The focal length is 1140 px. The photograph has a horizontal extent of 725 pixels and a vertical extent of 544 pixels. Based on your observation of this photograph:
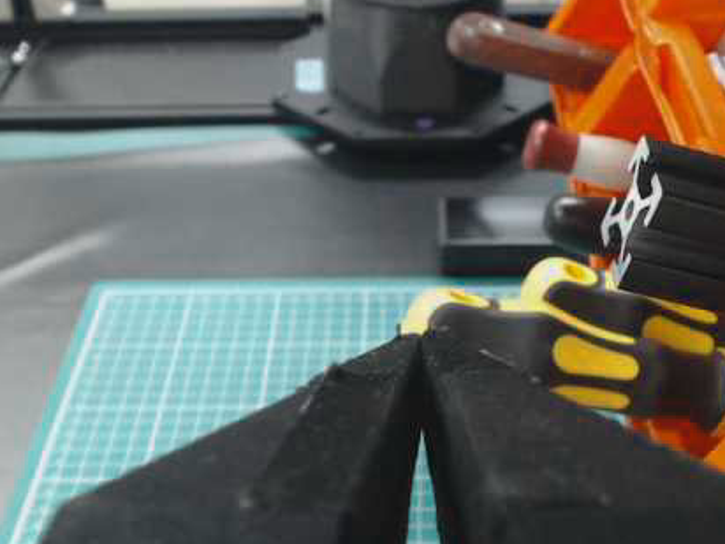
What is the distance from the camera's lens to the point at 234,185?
63.7 centimetres

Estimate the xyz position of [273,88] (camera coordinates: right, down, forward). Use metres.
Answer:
(-0.056, -0.115, 0.726)

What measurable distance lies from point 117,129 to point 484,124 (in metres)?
0.220

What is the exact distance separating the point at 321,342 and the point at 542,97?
225 millimetres

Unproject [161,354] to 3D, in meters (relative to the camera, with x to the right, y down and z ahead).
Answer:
(-0.092, 0.038, 0.524)

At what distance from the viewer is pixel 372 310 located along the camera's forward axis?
0.539 m

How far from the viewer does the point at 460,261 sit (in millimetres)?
555

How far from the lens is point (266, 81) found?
742 millimetres

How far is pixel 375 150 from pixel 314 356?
0.543 feet

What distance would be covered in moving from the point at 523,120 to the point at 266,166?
0.482ft

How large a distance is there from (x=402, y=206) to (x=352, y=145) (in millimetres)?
52

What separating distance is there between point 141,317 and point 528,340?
28.6 cm

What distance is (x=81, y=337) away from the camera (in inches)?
21.17

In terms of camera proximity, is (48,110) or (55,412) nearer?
(55,412)

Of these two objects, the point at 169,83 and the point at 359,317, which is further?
the point at 169,83

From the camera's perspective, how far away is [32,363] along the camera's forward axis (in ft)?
1.727

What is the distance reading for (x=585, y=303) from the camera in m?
0.315

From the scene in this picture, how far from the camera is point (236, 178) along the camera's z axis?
2.105ft

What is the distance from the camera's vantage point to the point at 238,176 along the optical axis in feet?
2.111

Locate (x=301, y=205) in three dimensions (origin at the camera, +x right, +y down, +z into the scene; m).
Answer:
(-0.032, -0.036, 0.618)

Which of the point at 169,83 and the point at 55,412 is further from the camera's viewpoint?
the point at 169,83
